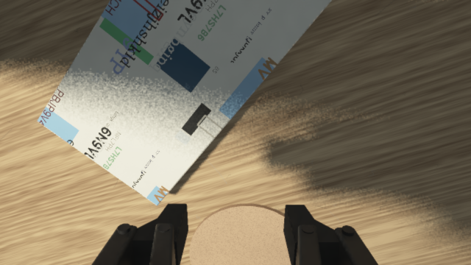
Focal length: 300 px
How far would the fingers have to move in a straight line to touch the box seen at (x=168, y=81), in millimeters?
The fingertips are 106 millimeters from the box seen at (x=168, y=81).
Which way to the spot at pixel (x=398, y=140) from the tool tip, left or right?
Pretty sure it's right.
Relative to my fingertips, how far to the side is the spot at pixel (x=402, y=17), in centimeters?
Should be 11.0 centimeters to the right.
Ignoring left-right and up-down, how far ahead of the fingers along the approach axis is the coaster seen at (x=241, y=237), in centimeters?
Looks like 9.6 centimeters.
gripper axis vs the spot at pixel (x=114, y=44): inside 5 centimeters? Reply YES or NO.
NO
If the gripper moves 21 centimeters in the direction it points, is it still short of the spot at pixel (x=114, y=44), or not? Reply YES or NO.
NO
